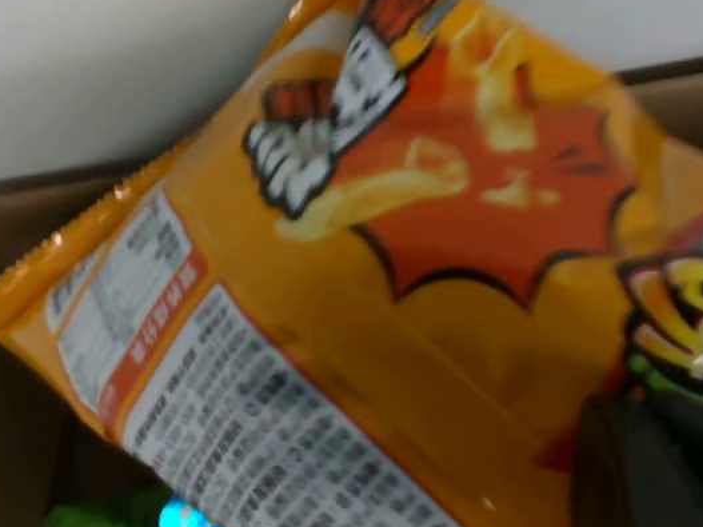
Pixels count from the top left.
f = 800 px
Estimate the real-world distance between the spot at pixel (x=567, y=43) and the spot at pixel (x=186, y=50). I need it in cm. About 14.1 centimeters, straight-line.
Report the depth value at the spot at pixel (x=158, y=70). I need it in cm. That's 26.4 centimeters.
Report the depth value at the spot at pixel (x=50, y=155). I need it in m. Approximately 0.291 meters.
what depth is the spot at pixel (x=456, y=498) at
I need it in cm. Approximately 12.3 centimeters.
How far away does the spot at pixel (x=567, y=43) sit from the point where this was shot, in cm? About 30.3 centimeters.
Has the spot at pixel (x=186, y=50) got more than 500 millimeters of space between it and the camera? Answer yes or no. No
